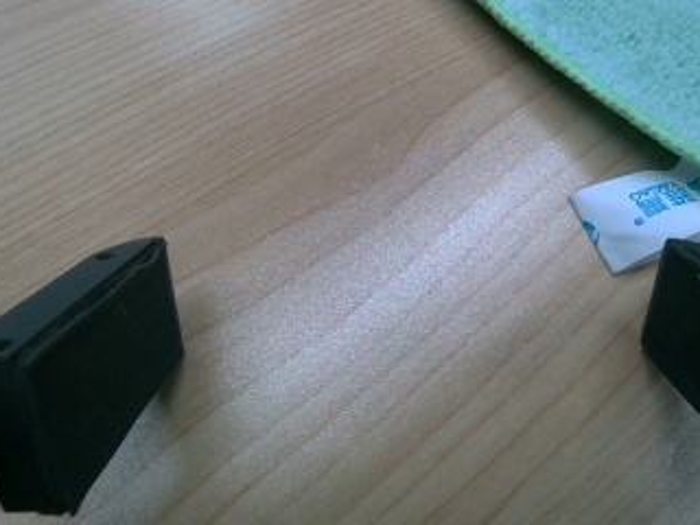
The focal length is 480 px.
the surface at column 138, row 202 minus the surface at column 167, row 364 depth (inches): 0.9
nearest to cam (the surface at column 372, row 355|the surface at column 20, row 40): surface at column 372, row 355
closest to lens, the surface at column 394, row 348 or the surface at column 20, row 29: surface at column 394, row 348
